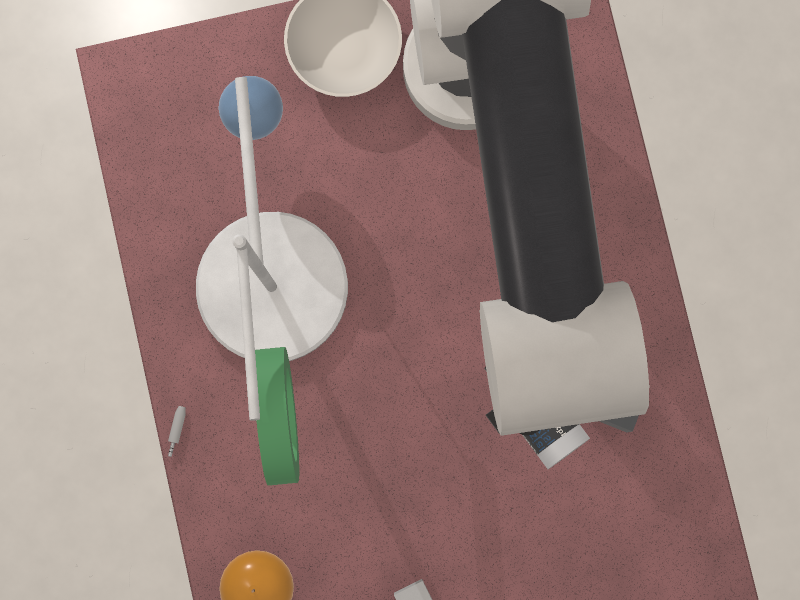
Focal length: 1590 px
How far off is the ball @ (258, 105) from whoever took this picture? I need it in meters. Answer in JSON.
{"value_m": 1.46}
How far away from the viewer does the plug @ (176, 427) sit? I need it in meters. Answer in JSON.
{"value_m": 1.53}
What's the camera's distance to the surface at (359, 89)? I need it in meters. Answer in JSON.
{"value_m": 1.55}
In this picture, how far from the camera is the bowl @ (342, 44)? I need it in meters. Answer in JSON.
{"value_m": 1.57}
